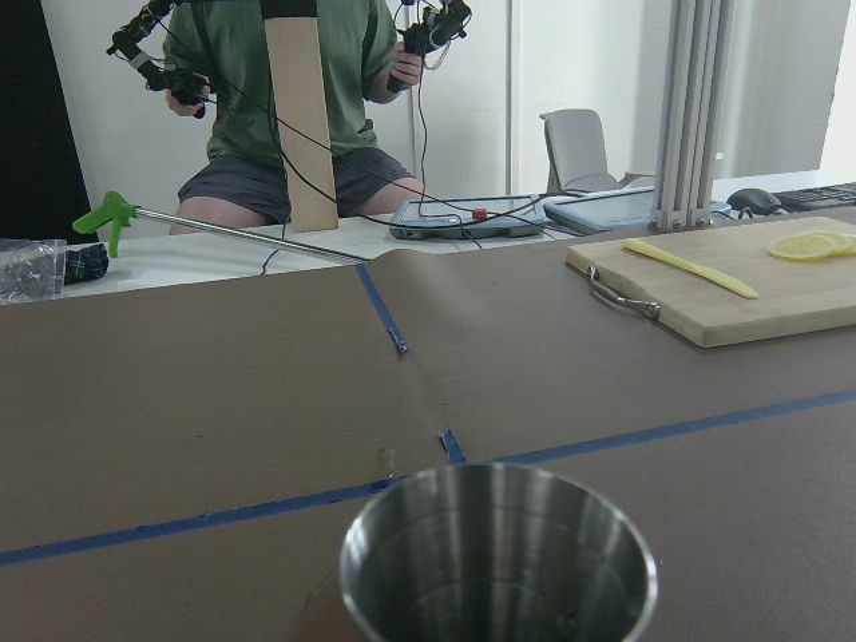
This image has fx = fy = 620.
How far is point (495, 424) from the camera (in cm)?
37.9
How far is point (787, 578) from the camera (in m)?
0.258
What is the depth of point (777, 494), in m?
0.308
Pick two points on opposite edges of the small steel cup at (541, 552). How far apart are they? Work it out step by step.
Real size ≈ 11.1 cm
Edges: (341, 552), (650, 552)
Size in the image = 650 - 341 = 309 px
